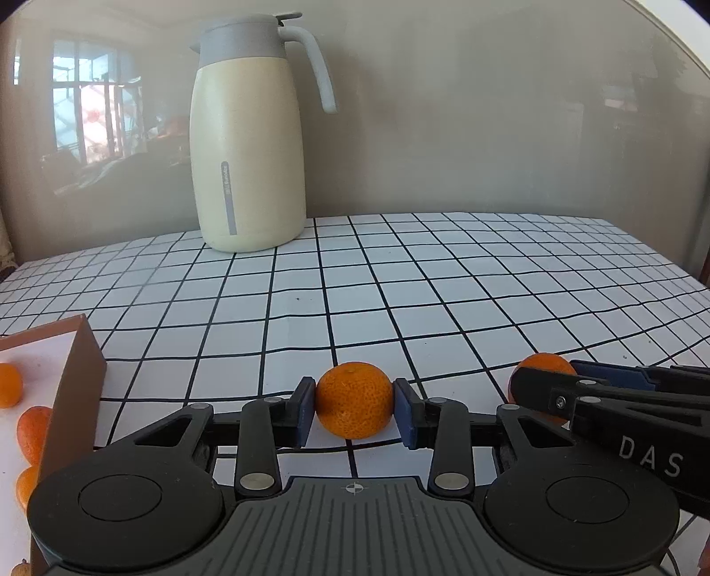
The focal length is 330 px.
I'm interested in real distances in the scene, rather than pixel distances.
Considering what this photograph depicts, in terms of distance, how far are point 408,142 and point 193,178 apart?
0.297 meters

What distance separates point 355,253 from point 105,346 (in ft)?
0.848

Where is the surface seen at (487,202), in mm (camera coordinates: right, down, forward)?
(218, -171, 500)

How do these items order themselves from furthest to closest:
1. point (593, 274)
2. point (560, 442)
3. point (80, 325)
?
point (593, 274) → point (80, 325) → point (560, 442)

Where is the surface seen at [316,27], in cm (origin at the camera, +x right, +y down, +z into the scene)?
(-5.4, -38.0, 33.1)

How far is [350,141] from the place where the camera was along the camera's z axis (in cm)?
42.7

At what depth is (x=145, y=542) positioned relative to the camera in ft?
0.122

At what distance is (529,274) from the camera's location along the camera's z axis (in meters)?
0.310

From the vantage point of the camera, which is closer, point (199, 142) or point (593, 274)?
point (199, 142)

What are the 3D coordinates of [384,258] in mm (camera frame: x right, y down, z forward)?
(29, -49, 338)

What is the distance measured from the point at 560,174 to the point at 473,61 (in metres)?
0.257

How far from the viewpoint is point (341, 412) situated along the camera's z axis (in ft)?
0.427

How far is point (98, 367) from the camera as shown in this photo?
0.176 meters

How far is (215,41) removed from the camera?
0.236 metres

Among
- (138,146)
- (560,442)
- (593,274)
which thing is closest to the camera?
(560,442)

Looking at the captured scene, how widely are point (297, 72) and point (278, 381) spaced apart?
0.375 m

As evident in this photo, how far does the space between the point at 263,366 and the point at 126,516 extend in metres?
0.164

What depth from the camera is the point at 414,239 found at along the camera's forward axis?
1.251 feet

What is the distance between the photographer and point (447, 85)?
1.298ft

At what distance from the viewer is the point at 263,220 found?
0.336 meters

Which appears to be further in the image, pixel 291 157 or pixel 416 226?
pixel 416 226

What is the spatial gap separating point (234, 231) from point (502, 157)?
1.382ft
